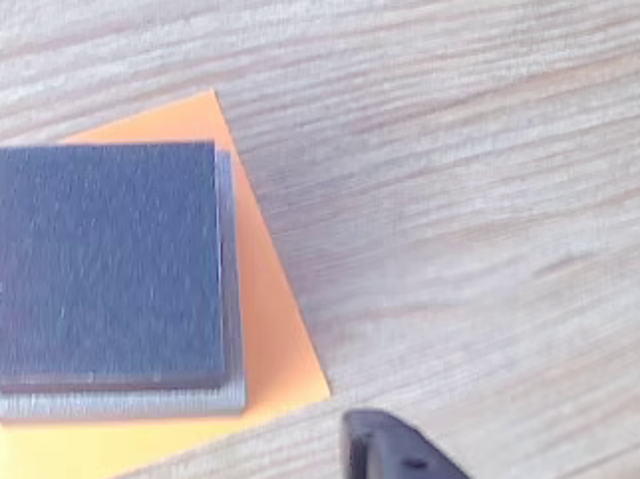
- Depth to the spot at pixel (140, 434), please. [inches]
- 12.1 inches
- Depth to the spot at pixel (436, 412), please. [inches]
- 12.7 inches
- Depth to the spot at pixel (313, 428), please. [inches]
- 12.4 inches
